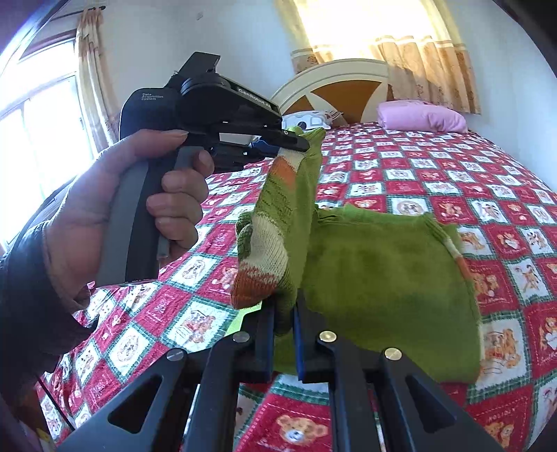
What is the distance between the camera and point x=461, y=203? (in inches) Around 12.1 inches.
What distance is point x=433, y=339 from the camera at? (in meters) Maybe 0.141 meters.
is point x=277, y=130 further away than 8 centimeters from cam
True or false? True
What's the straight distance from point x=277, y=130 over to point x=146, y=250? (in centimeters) It comes to 14.5 centimeters.
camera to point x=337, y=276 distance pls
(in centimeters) 24.3 centimeters or so.
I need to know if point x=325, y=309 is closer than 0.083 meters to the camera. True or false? False
